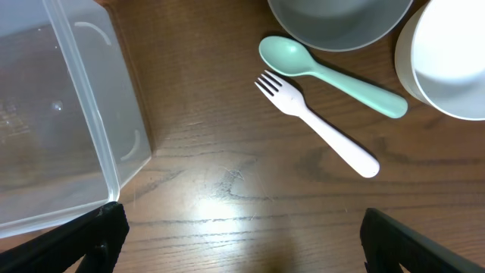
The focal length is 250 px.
Q: Lining up with the white fork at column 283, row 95 — what's the left/right and up/down move for the gripper?
[A] 4.2 cm to the left, 0.6 cm up [B] 4.2 cm to the right, 0.6 cm up
A: B
Q: Please say distance from gripper finger tip until the white cup at column 440, row 48.
[A] 12.4 cm [B] 26.8 cm [C] 124.7 cm [D] 57.8 cm
A: B
Q: Relative to my fingertips, how far to the side is the grey bowl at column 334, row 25?
[A] 8.9 cm to the left [B] 8.9 cm to the right
A: B
Q: In the wrist camera image, does the gripper need to move up or down to point straight at the teal spoon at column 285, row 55?
[A] down [B] up
A: B
Q: how far is the white fork in front of gripper along the direction its pointing
[A] 16.7 cm [B] 7.7 cm [C] 1.6 cm [D] 3.5 cm
A: A
